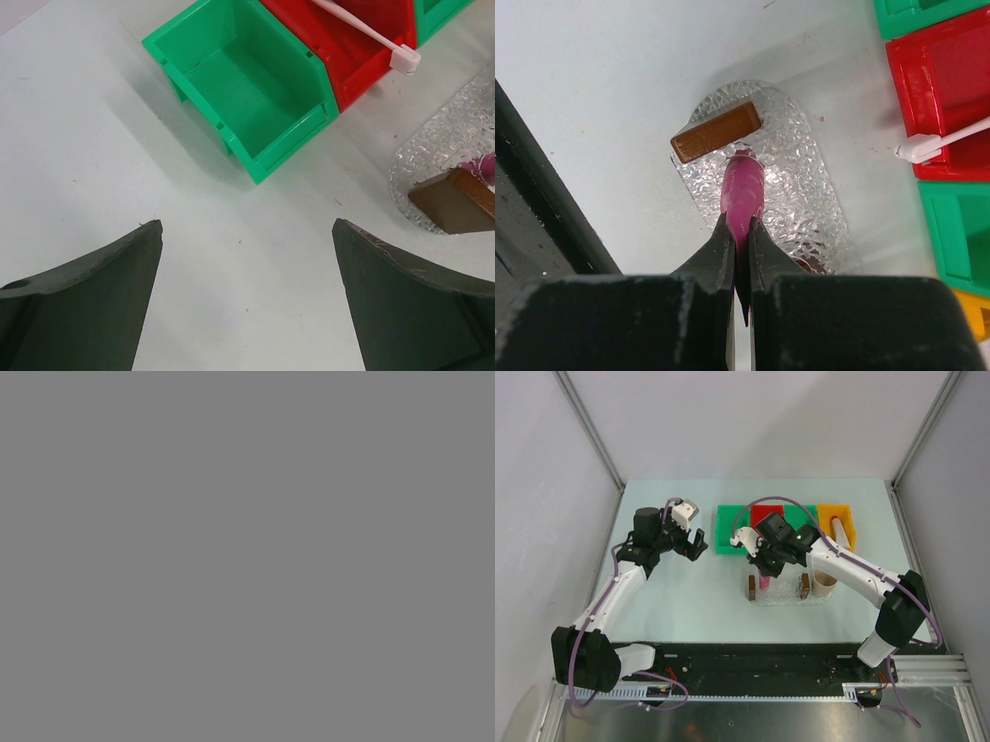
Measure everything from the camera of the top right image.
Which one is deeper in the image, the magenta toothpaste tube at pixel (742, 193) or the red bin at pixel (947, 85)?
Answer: red bin
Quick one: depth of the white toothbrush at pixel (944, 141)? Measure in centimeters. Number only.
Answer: 23.0
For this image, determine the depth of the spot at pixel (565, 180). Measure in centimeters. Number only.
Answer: 28.5
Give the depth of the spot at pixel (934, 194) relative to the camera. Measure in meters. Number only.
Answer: 0.259
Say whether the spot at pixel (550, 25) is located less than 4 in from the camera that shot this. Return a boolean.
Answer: False
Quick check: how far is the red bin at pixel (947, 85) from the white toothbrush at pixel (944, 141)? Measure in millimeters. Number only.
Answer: 70
